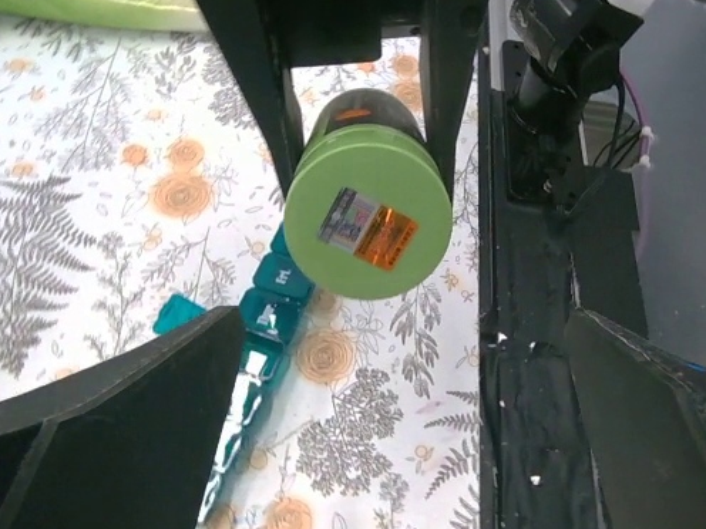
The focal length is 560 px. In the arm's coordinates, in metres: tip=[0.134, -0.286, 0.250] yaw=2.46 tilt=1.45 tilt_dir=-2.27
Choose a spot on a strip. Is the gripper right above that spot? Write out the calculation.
Strip: pixel (258, 334)
Where the gripper would land: (362, 484)
Error right in the picture ~ -0.072 m
Error up in the picture ~ 0.084 m
Picture right, in the arm's axes = (cos(yaw), sin(yaw)) = (cos(2.46), sin(2.46)) = (-0.777, 0.630)
Picture up, in the arm's axes = (-sin(yaw), cos(yaw)) = (-0.630, -0.777)
Move = error right * picture right + error up * picture up = -0.072 * (-0.777, 0.630) + 0.084 * (-0.630, -0.777) = (0.003, -0.111) m
New position = tip + move = (0.134, -0.286) + (0.003, -0.111) = (0.137, -0.397) m
Distance to move = sqrt(0.003**2 + (-0.111)**2) = 0.111 m
Lined up (within 0.02 m)? 0.111 >= 0.02, so no
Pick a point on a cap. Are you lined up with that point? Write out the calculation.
Cap: pixel (365, 214)
Where the gripper would land: (362, 484)
Error right in the picture ~ -0.012 m
Error up in the picture ~ 0.031 m
Picture right, in the arm's axes = (cos(yaw), sin(yaw)) = (cos(2.46), sin(2.46)) = (-0.777, 0.630)
Picture up, in the arm's axes = (-sin(yaw), cos(yaw)) = (-0.630, -0.777)
Move = error right * picture right + error up * picture up = -0.012 * (-0.777, 0.630) + 0.031 * (-0.630, -0.777) = (-0.010, -0.032) m
New position = tip + move = (0.134, -0.286) + (-0.010, -0.032) = (0.124, -0.318) m
Distance to move = sqrt((-0.010)**2 + (-0.032)**2) = 0.034 m
Lined up (within 0.02 m)? 0.034 >= 0.02, so no
